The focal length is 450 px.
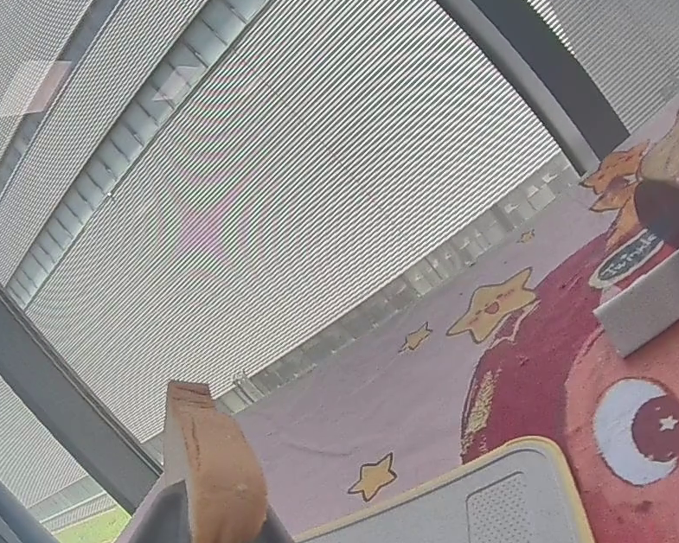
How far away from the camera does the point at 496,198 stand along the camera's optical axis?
2.375ft

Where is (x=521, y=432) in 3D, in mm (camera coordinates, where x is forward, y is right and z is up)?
(191, 81, -69)

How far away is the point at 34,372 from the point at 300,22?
108.0 cm

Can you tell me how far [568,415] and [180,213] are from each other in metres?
0.77

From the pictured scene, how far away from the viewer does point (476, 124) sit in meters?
0.69

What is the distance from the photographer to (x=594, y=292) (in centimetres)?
23.5

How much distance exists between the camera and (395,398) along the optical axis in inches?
11.33

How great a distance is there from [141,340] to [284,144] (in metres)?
0.56

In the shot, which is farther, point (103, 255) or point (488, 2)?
point (103, 255)

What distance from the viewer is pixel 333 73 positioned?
0.69m

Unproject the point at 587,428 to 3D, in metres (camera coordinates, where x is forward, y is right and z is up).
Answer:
(0.166, 0.098, -0.059)

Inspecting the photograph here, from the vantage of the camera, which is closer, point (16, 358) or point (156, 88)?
point (156, 88)

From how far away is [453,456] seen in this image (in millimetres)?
206

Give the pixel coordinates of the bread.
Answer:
[213, 477]

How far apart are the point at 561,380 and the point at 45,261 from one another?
107.1 cm

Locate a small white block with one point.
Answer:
(672, 295)

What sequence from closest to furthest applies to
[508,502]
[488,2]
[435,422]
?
[508,502]
[435,422]
[488,2]

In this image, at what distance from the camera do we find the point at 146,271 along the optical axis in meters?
0.87

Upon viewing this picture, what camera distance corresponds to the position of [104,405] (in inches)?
41.72
